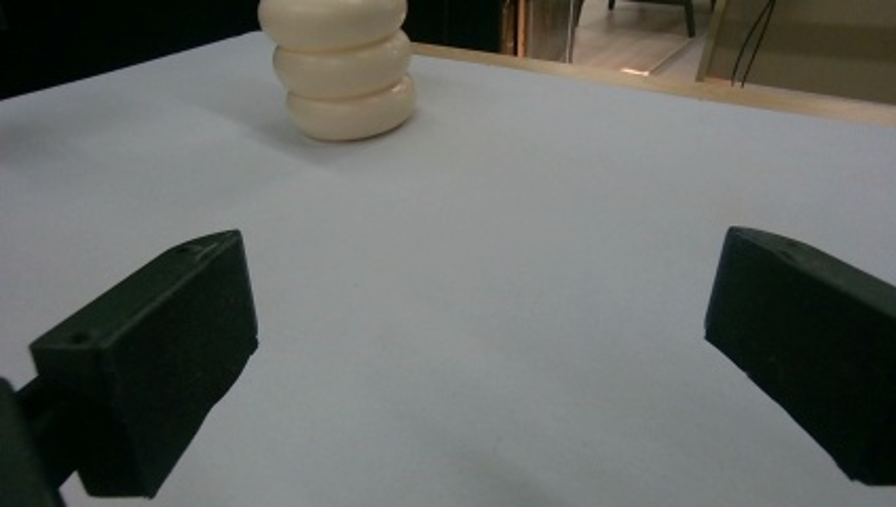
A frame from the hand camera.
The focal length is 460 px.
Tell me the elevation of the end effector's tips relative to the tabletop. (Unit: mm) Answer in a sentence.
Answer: The fingertips are 69 mm off the tabletop.
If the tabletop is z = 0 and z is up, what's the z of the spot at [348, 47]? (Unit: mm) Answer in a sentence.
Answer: The spot at [348, 47] is 66 mm above the tabletop.
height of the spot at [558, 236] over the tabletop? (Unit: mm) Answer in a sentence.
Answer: The spot at [558, 236] is 0 mm above the tabletop.
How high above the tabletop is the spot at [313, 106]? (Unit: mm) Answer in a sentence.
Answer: Relative to the tabletop, the height of the spot at [313, 106] is 29 mm.
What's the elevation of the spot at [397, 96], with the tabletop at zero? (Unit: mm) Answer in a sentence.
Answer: Relative to the tabletop, the height of the spot at [397, 96] is 26 mm.
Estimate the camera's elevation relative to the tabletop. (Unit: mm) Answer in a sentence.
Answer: The camera is 145 mm above the tabletop.
